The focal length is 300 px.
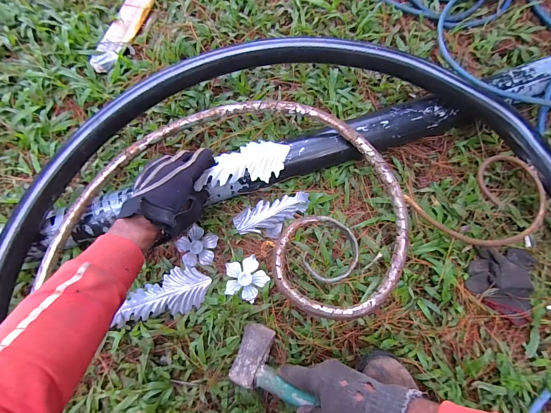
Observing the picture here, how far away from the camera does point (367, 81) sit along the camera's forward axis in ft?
2.040

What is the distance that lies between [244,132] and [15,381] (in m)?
0.477

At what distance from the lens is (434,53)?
0.635 metres

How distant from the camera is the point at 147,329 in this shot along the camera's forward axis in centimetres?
51.8

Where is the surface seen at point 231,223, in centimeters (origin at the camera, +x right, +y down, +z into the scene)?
(-8.3, 3.1, 55.8)

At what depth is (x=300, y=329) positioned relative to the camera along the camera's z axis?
20.38 inches

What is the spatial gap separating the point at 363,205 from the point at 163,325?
0.418 m

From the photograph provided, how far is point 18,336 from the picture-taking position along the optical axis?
24.6 cm

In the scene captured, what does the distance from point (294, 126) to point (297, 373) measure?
431 millimetres

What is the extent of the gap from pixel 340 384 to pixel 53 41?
840 mm

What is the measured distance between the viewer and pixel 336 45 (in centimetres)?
52.5

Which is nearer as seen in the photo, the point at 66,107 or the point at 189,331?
the point at 189,331

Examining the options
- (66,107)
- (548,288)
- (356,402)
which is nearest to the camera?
(356,402)

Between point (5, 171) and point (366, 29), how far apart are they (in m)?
0.790

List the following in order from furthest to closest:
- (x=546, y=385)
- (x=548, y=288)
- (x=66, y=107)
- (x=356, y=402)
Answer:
(x=66, y=107) → (x=548, y=288) → (x=546, y=385) → (x=356, y=402)

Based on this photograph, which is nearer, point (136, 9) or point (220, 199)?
point (220, 199)

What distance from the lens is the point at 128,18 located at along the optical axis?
25.47 inches

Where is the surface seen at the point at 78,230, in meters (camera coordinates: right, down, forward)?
(-0.338, 0.042, 0.510)

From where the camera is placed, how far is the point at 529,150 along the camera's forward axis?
0.491m

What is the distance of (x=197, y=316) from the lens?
518 millimetres

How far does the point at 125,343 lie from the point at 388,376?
0.447 metres

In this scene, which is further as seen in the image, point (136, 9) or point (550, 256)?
point (136, 9)

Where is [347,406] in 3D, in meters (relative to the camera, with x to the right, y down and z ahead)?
(0.090, 0.250, 0.372)
